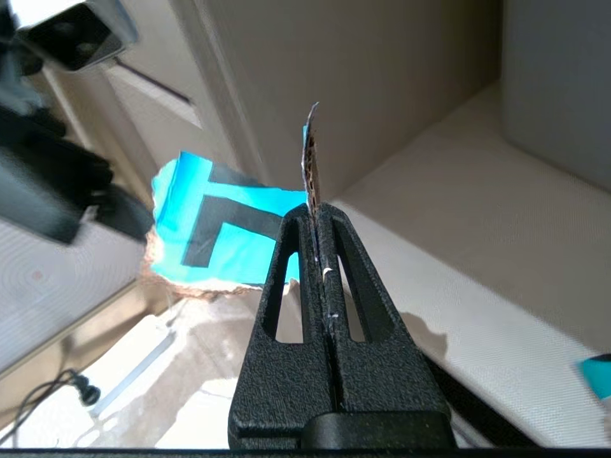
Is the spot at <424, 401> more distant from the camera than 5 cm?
yes
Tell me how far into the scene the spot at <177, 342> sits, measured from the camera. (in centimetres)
approximately 91.8 cm
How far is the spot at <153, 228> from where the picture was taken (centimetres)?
approximately 19.3 cm
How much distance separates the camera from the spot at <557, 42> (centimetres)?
approximately 30.7 cm
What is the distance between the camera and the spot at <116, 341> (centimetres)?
approximately 96.5 cm
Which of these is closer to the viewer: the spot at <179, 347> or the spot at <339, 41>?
the spot at <339, 41>
